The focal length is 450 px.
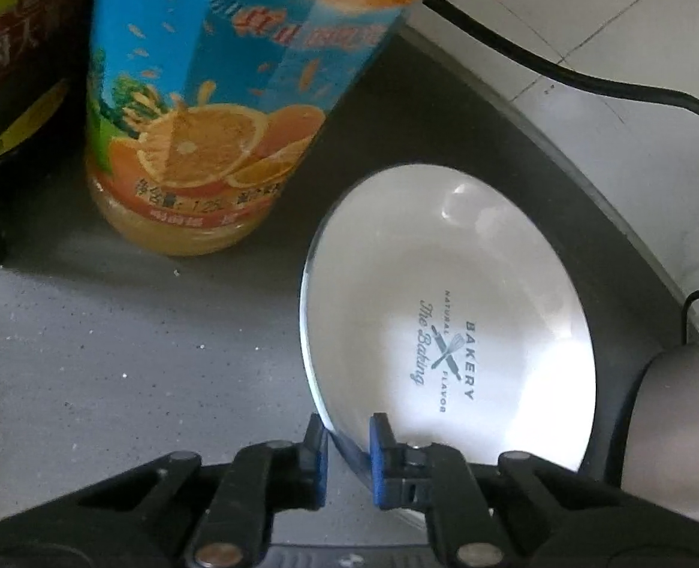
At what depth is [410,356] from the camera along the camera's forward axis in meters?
0.191

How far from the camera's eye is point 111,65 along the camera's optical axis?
8.8 cm

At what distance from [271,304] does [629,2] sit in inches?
9.51

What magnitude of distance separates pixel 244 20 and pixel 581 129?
0.245 m

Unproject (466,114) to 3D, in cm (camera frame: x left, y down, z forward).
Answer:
(-7.1, -10.4, 25.0)

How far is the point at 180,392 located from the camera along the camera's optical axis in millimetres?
155

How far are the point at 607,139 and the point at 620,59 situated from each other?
59 millimetres

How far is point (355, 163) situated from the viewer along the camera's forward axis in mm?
238

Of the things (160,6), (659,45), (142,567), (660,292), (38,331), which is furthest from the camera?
(660,292)

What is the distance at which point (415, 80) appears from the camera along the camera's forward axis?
24.3 cm

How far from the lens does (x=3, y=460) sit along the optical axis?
11.3 centimetres

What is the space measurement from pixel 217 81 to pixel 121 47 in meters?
0.026

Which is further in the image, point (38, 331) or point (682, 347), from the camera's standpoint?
point (682, 347)

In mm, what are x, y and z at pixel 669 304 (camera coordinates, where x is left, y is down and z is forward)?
(-270, 12, 304)

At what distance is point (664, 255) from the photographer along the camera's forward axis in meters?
0.292

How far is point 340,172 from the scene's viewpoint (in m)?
0.231

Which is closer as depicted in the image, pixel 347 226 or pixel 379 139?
pixel 347 226

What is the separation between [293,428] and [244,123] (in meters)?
0.119

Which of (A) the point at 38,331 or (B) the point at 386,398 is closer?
(A) the point at 38,331

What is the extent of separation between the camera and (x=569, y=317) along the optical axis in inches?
8.55

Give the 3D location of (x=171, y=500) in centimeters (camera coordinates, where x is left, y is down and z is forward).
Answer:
(3.3, 3.9, 7.0)

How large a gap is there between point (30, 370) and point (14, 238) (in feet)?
0.179

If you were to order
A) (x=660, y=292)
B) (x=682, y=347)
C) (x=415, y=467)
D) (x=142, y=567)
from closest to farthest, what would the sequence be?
(x=142, y=567) → (x=415, y=467) → (x=682, y=347) → (x=660, y=292)
